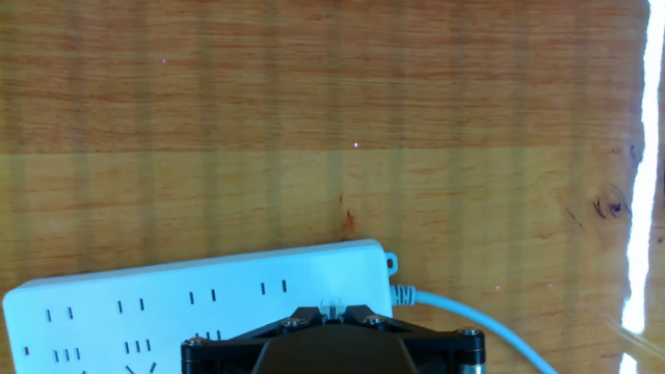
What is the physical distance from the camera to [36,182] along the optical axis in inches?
11.46

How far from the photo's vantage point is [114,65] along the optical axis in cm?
28.6

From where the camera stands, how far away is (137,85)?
0.288 metres

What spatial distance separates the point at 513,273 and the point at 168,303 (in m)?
0.218

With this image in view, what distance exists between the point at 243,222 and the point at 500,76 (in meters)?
0.188

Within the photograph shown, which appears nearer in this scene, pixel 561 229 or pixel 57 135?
pixel 57 135

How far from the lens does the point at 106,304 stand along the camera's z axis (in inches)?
10.73

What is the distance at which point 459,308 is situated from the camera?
0.977 feet

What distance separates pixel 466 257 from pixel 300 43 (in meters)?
0.173

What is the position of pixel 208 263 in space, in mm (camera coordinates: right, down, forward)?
(-76, 41, 279)

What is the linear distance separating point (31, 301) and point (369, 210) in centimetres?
20.6

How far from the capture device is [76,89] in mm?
287

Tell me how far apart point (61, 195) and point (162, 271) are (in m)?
0.084

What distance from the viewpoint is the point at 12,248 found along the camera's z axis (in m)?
0.294

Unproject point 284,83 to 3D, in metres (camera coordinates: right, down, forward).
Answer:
(-0.033, -0.069, 0.292)

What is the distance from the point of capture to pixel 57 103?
0.287m

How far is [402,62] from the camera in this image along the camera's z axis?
11.58 inches

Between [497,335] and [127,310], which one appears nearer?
[127,310]

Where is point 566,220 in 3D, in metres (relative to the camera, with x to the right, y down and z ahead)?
(0.151, 0.018, 0.310)

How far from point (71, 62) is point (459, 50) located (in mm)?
238

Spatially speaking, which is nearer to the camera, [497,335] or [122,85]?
[122,85]
